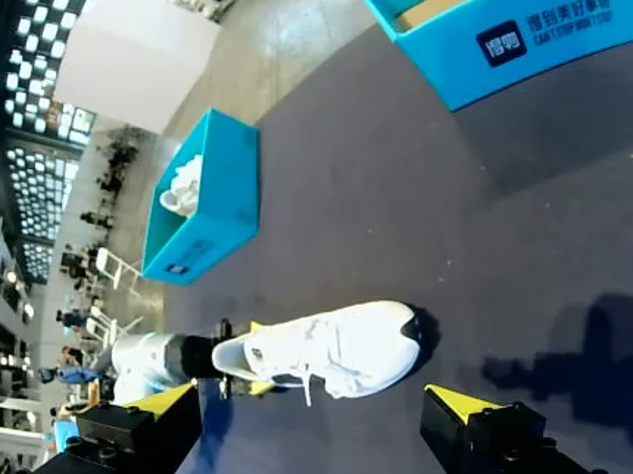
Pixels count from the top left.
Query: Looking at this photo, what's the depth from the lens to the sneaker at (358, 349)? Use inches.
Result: I'd estimate 12.2 in.
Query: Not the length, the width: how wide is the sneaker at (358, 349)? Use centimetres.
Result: Something like 8.9 cm.
